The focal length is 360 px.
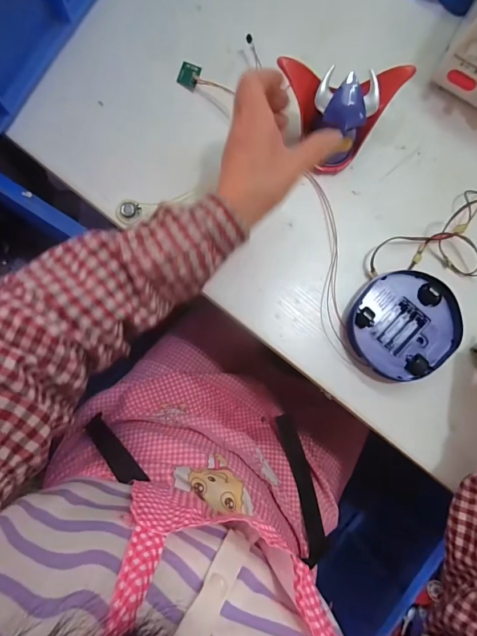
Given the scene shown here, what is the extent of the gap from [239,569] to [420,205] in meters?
0.402

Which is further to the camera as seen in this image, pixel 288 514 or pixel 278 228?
pixel 288 514

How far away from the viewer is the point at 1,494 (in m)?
0.208

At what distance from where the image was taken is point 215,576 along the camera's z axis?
23.9 cm

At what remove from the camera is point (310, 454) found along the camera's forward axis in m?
0.525

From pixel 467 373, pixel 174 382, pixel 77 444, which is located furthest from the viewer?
pixel 174 382

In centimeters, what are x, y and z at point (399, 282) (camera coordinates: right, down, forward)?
(16.8, -3.7, 37.2)

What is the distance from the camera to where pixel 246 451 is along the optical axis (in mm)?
498

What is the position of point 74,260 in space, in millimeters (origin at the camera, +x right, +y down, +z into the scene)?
(-124, -43, 269)

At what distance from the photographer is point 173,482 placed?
36.4 cm

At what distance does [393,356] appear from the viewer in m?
0.371

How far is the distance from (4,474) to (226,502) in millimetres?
215

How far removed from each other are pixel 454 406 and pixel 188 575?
1.041 ft

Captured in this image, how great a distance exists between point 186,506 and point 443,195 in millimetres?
419

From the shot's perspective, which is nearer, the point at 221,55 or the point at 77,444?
the point at 221,55

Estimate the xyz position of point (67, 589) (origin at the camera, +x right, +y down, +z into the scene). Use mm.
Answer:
(-86, 136, 179)

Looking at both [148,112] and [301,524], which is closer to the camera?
[148,112]

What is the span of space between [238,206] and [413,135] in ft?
0.884

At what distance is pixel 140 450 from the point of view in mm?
400

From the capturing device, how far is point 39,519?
21.0 cm

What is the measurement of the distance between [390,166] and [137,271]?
32.0cm

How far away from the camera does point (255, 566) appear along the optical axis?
26.3 centimetres

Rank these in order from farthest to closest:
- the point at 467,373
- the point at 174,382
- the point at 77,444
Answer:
1. the point at 174,382
2. the point at 77,444
3. the point at 467,373
